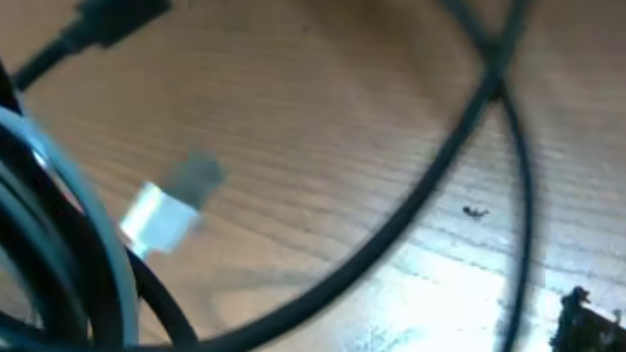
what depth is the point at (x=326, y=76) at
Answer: Around 24.9 centimetres
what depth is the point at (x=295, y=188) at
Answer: Around 26.4 centimetres
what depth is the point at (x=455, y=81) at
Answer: Around 22.1 centimetres
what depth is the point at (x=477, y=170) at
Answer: Around 22.1 centimetres
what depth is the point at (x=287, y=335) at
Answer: Around 27.6 centimetres
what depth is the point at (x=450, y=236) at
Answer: Around 23.0 centimetres
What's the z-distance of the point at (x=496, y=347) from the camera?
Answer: Around 22.6 centimetres
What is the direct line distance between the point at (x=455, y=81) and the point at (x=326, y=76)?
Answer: Around 5.8 centimetres
